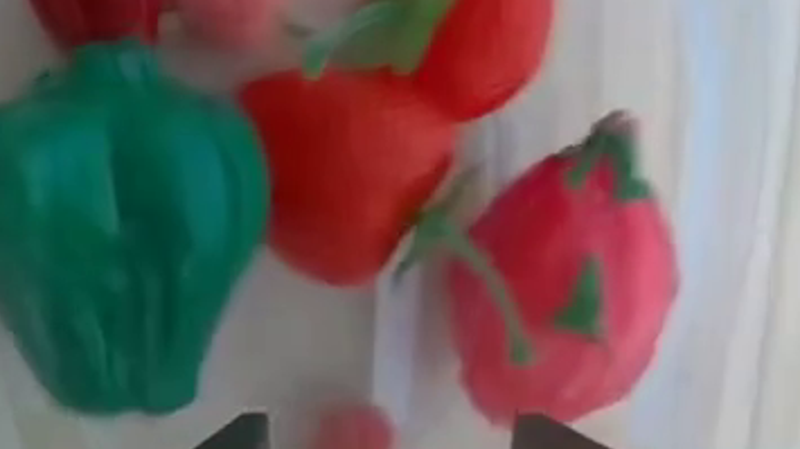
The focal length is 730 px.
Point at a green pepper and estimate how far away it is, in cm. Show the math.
Pixel: (102, 240)
Edges: (35, 81), (207, 349)
Size in the image = √((207 - 35)² + (349 - 81)²) = 318 px
Actual size ≈ 4.7 cm
Distance = focal length × actual size / size in the image = 730 × 4.7 / 318 = 10.8 cm
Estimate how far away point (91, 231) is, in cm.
10.2
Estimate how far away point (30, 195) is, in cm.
9.8
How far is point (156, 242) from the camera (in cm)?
10.4
